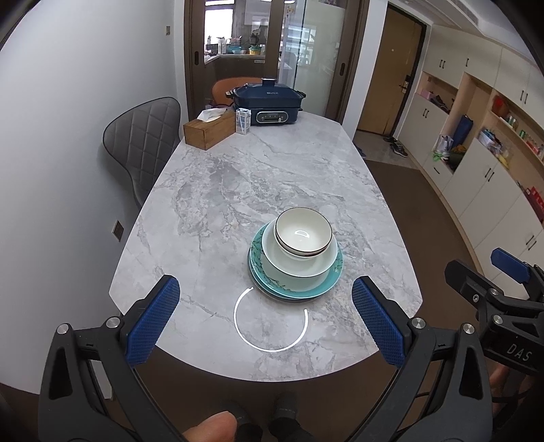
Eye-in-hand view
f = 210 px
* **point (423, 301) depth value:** 1.218 metres
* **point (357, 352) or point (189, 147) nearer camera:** Point (357, 352)
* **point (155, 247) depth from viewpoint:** 0.481 metres
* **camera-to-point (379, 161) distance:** 2.400 metres
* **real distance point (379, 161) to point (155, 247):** 2.727 metres
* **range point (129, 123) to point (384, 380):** 2.042 metres
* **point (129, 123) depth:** 0.777 metres
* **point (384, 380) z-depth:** 0.872 metres
